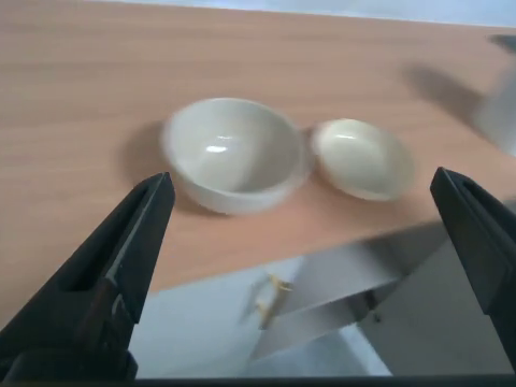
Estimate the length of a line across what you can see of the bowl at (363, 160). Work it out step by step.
Physical size ~ 14.2 cm
Opposite edges: (312, 140), (412, 180)
Apparent size = sqrt((412 - 312)**2 + (180 - 140)**2) = 108 px
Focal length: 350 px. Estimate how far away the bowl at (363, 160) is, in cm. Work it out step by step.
Depth = focal length * physical size / apparent size = 350 * 14.2 / 108 = 46.0 cm
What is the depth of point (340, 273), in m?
0.787
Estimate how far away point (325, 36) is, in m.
0.770
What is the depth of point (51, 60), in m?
0.459
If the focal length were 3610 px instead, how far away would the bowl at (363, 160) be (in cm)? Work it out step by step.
Depth = focal length * physical size / apparent size = 3610 * 14.2 / 108 = 474.6 cm
